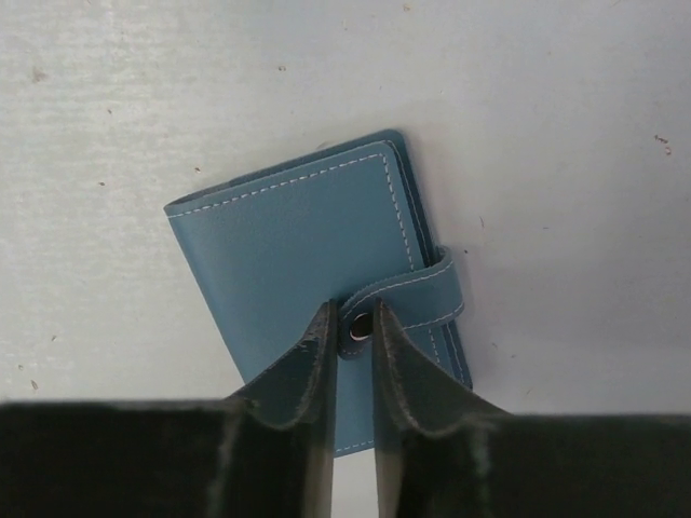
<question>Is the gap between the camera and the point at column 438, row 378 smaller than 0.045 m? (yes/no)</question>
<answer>No.</answer>
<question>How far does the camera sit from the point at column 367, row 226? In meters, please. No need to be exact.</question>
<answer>Maybe 0.14 m.</answer>
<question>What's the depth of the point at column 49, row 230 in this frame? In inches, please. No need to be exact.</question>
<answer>6 in from the camera.</answer>
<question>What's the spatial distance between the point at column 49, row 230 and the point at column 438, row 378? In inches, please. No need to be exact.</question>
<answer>Straight line: 6 in.</answer>
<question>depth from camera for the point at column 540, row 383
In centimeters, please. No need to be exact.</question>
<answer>Roughly 18 cm from the viewpoint.</answer>
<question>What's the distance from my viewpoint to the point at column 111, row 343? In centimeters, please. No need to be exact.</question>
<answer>I'd say 18 cm.</answer>
